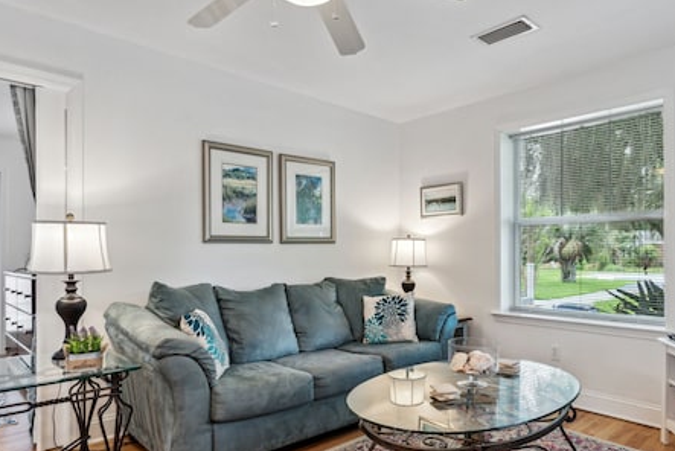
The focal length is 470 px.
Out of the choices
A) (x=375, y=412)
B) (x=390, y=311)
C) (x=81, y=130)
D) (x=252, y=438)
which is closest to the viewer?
(x=375, y=412)

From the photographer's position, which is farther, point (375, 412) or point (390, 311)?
point (390, 311)

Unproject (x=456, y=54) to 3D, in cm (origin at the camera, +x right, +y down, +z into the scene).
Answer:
(82, -116, 319)

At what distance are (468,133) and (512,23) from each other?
1.53 metres

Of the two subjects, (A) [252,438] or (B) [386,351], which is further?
(B) [386,351]

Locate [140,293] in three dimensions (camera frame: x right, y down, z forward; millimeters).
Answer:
(-1279, 452, 3206)

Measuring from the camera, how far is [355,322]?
3709 millimetres

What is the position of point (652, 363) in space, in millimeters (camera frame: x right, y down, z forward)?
(2123, 927, 2936)

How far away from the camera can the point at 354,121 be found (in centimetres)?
452

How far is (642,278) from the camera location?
10.3 ft

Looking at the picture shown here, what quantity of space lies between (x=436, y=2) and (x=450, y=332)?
91.9 inches

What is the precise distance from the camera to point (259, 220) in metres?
3.79

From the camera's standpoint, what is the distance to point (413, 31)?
9.51 ft

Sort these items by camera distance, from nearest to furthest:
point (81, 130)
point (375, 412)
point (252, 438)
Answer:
1. point (375, 412)
2. point (252, 438)
3. point (81, 130)

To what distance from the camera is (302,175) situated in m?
4.06

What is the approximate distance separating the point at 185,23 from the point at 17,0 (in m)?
0.84

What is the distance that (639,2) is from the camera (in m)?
2.45

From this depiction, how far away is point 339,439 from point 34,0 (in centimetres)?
302

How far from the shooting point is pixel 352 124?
14.8ft

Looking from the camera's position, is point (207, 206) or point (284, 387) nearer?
point (284, 387)

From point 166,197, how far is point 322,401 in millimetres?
1728

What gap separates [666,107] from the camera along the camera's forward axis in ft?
9.66

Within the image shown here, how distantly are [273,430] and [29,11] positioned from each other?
107 inches
